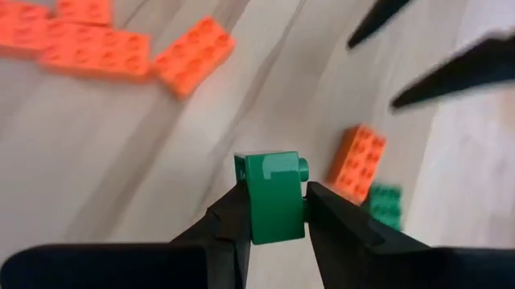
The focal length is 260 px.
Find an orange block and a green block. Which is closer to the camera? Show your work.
Orange block: pixel (197, 52), depth ~ 19.4 cm
Green block: pixel (274, 171), depth ~ 9.2 cm
Depths: 9.2 < 19.4
Closer: green block
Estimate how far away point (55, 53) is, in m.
0.166
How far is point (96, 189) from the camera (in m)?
0.178
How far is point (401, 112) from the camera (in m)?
0.271
